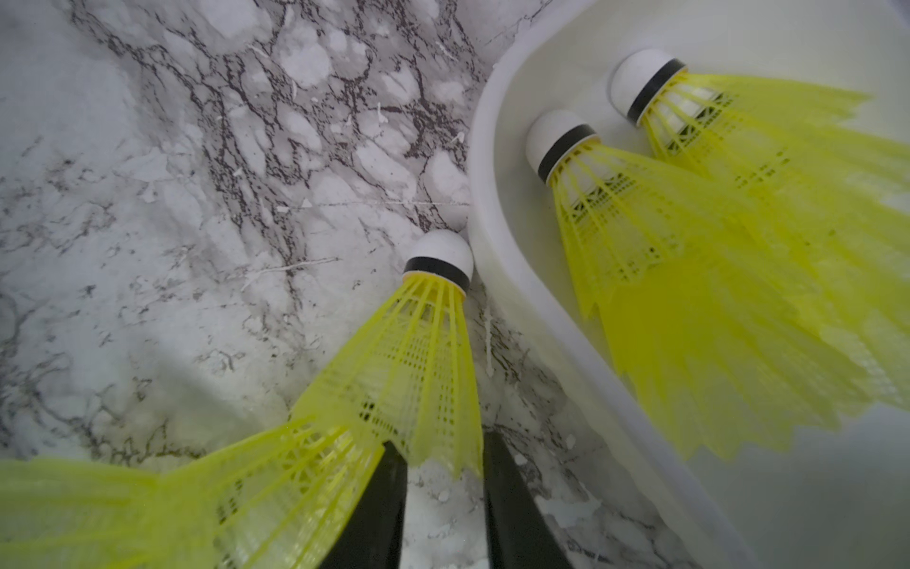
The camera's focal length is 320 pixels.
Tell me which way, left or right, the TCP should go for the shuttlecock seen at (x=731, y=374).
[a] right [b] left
a
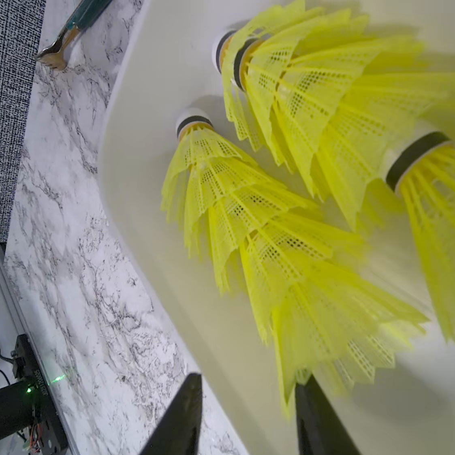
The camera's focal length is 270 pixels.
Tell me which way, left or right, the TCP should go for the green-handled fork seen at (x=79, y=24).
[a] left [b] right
a
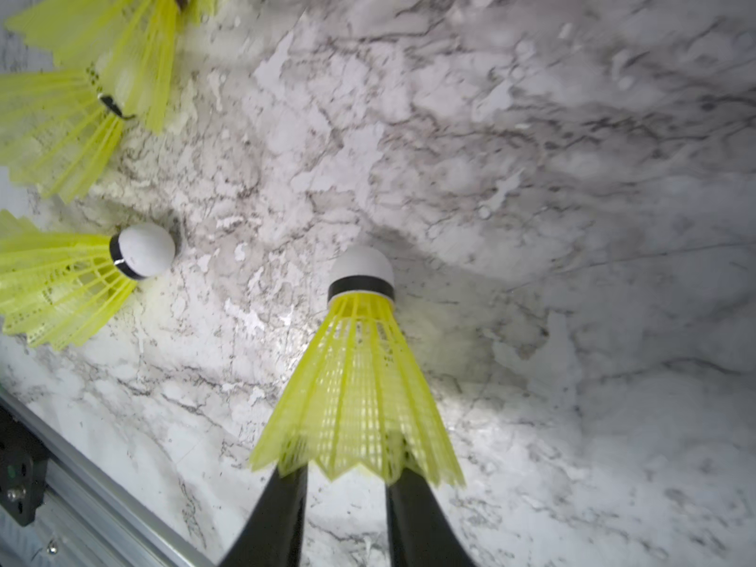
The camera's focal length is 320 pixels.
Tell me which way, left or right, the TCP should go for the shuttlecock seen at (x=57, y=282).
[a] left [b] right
a
